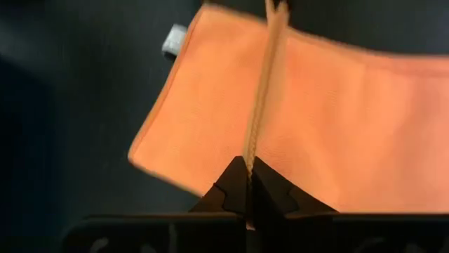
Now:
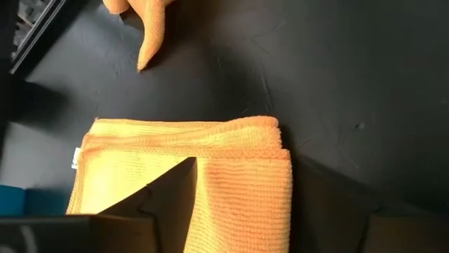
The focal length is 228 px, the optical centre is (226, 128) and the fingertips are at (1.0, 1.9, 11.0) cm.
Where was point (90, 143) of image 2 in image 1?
[201, 30]
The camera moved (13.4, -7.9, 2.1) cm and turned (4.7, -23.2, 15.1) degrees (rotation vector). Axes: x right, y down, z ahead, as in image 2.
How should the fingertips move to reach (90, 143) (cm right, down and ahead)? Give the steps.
In image 1: (201, 30)
Lens distortion: small
Corrected for the turn = (201, 30) rotated by (-4.7, 23.2, -15.1) degrees = (271, 48)
Parallax in x = 271 − 90 = 181 px
Pixels from centre = 271 − 226 = 45 px
Depth = (focal length × move right − pixels from centre × move ahead) ÷ parallax = (228 × 13.4 − 45 × 2.1) ÷ 181 = (3055.2 − 94.5) ÷ 181 = 2960.7 ÷ 181 = 16.4 cm
Right of the camera = (x − centre x) × depth ÷ focal length = (90 − 226) × 16.4 ÷ 228 = -9.8 cm
Down from the camera = (y − centre y) × depth ÷ focal length = (143 − 128) × 16.4 ÷ 228 = 1.1 cm
Offset = (right, down, depth) − fingertips = (-9.8, 1.1, 16.4) − (1.0, 1.9, 11.0) = (-10.8, -0.8, 5.4) cm
Between the fingers? no
